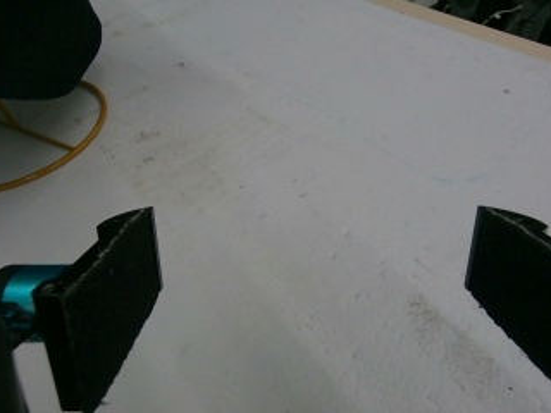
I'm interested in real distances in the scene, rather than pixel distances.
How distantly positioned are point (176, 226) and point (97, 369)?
0.603 ft

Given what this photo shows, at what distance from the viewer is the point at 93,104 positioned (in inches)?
13.80

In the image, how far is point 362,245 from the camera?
0.229 m

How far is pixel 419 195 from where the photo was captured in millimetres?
252

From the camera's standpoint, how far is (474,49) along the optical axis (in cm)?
37.4

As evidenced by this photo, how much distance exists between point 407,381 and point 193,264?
0.431 feet

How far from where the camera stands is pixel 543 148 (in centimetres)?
27.5

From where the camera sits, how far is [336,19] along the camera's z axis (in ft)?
1.434

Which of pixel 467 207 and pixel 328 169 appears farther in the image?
pixel 328 169

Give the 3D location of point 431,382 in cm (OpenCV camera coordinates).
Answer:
(7.3, 8.3, 17.5)

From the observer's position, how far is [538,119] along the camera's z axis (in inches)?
11.67

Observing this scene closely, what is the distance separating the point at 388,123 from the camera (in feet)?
1.000

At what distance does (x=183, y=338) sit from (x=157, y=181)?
0.409 feet

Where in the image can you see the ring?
[14, 145]

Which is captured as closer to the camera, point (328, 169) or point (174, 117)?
point (328, 169)

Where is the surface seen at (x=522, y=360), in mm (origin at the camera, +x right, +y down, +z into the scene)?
(119, 74, 179)

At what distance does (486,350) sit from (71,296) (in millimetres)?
192

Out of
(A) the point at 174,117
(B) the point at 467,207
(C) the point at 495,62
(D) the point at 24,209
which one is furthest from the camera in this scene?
(C) the point at 495,62
